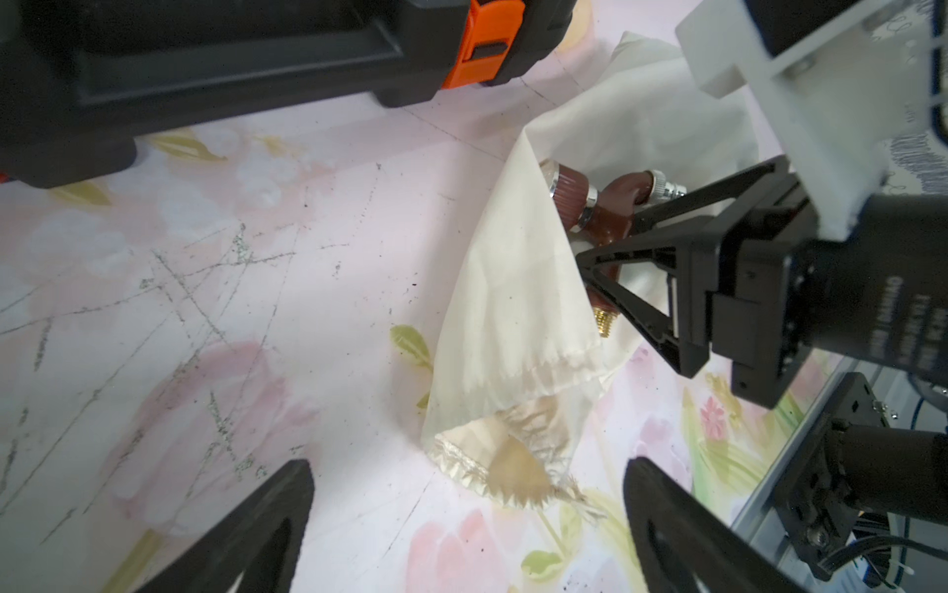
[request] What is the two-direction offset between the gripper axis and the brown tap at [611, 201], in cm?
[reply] right: 8.9 centimetres, up: 4.0 centimetres
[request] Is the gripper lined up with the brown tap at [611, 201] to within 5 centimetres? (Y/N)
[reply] N
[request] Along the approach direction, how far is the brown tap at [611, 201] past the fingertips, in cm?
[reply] 14.3 centimetres
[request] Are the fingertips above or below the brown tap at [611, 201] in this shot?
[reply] below
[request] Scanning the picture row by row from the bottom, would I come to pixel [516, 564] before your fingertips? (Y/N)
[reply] Y
